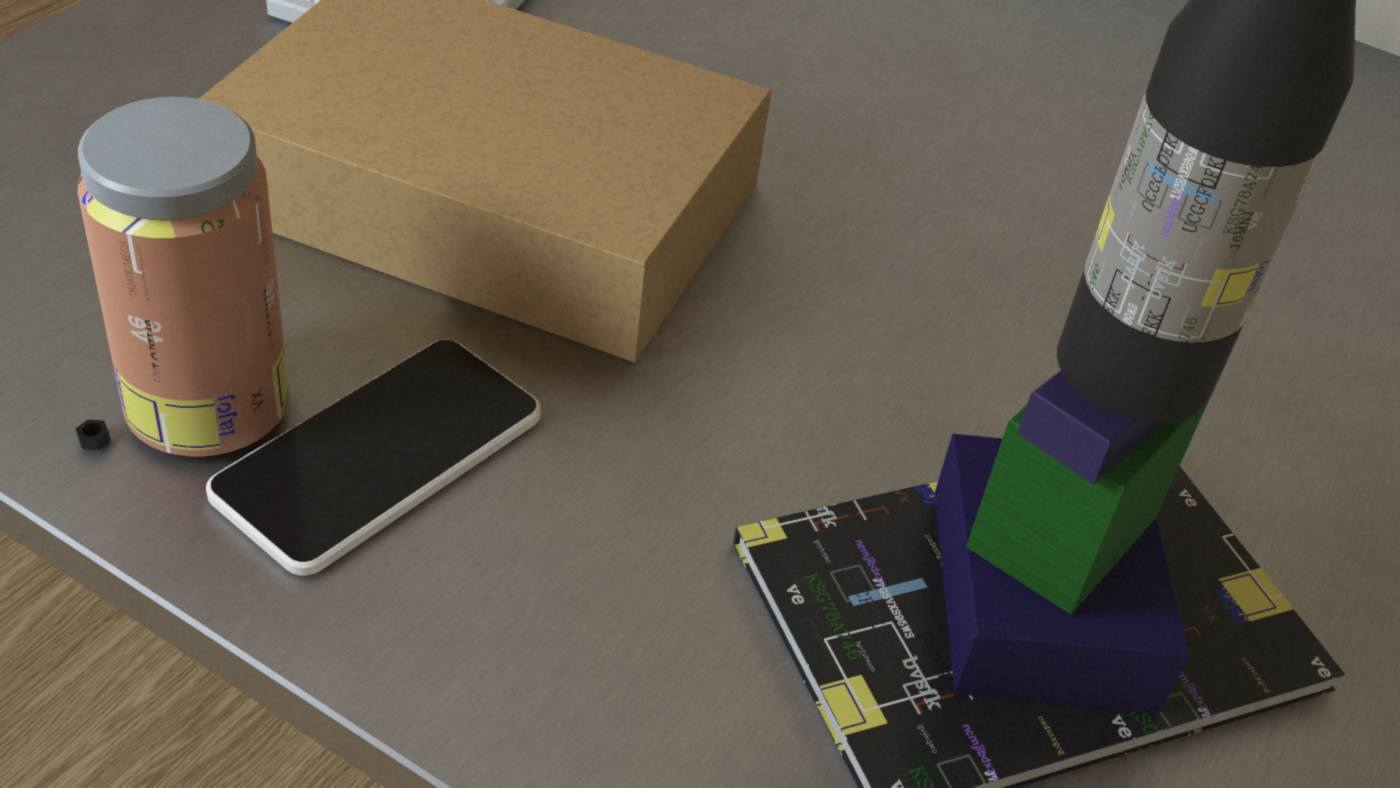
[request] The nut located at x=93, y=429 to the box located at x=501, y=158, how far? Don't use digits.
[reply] two hundred thirty-seven millimetres
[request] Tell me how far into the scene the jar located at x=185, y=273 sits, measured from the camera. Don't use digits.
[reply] six hundred forty-five millimetres
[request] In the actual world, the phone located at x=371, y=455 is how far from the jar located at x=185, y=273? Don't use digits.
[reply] one hundred twenty-six millimetres
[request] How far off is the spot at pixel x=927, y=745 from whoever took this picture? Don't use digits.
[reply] six hundred thirty-eight millimetres
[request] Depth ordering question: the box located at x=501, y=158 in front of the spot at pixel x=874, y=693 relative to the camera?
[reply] no
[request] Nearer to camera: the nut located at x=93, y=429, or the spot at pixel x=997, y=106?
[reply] the nut located at x=93, y=429
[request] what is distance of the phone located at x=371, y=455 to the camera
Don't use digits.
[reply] seven hundred twenty-six millimetres
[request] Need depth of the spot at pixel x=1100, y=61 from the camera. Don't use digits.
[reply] one thousand sixty-three millimetres
